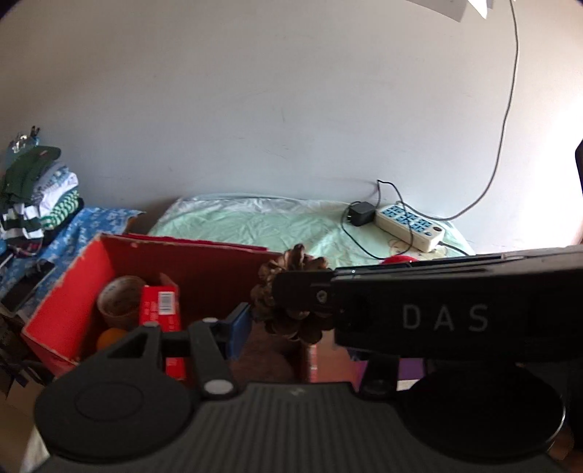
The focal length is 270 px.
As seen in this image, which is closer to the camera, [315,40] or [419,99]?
[315,40]

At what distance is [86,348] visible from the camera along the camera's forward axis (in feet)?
0.83

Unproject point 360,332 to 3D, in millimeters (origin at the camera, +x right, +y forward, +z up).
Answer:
(17, 71, -25)

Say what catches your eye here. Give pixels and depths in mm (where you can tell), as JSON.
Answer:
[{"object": "white power strip", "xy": [410, 226], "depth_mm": 585}, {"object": "orange ball", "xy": [111, 337]}, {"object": "red packet", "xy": [160, 309], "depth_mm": 269}, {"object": "pine cone", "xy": [292, 320]}, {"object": "black adapter", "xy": [361, 213], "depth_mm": 614}]

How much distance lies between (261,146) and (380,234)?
352mm

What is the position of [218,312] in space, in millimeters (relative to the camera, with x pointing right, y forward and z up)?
(-113, 356, -97)

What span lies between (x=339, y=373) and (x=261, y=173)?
507mm

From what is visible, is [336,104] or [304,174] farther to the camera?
[304,174]

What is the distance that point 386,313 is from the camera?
0.07 meters

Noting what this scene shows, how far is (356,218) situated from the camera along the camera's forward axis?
623 mm

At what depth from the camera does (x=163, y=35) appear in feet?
1.47

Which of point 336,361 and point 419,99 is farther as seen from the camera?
point 419,99

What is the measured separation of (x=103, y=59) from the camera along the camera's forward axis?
45.2 cm

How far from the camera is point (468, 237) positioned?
2.516 ft

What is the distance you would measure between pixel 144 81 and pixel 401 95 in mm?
635

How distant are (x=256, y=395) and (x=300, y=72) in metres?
0.63

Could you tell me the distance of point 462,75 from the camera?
498 millimetres

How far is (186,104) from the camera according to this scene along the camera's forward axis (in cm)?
55.7
